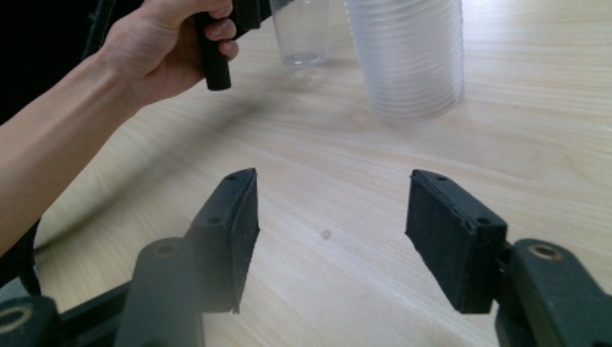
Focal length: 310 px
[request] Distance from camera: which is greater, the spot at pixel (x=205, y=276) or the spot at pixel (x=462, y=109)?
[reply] The spot at pixel (x=462, y=109)
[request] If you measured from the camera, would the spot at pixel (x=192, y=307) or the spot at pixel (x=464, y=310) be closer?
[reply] The spot at pixel (x=192, y=307)
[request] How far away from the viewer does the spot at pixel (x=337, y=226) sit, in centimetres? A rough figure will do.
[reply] 18 cm
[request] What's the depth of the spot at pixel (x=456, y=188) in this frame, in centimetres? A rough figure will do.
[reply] 9 cm
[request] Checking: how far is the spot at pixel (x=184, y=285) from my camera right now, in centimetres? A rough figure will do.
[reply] 6 cm
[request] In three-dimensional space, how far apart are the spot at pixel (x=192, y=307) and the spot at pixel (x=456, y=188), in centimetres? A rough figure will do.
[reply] 7 cm
